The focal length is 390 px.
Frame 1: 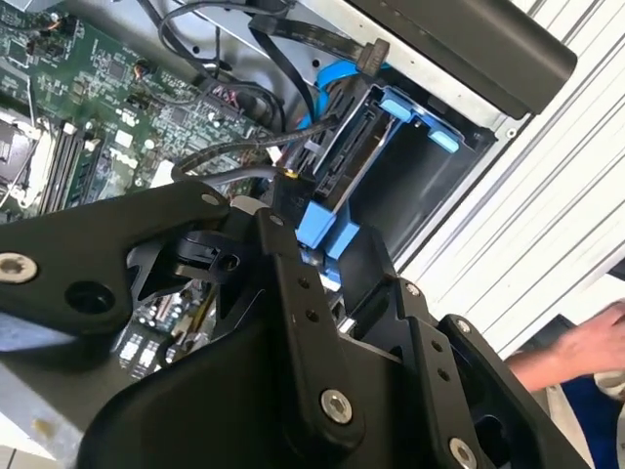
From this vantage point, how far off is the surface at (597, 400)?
Roughly 599 mm.
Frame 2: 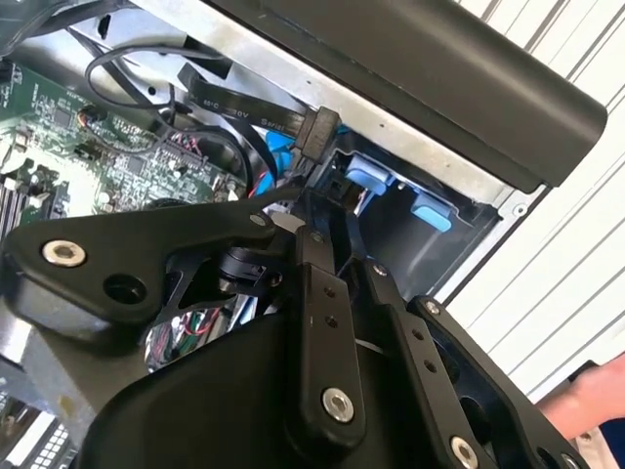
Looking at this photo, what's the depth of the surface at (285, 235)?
Roughly 121 mm.
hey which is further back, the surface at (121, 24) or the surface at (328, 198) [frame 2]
The surface at (121, 24).
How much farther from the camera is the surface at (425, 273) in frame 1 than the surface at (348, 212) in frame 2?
276 mm.
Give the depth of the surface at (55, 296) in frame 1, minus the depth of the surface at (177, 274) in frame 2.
-28 mm.
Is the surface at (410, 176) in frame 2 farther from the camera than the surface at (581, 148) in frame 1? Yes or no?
No.
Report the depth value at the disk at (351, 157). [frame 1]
Roughly 219 mm.
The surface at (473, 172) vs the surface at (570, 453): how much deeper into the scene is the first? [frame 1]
Roughly 118 mm.
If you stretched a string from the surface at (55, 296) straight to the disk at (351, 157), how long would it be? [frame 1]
Roughly 177 mm.
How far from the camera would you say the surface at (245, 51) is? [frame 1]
Roughly 325 mm.
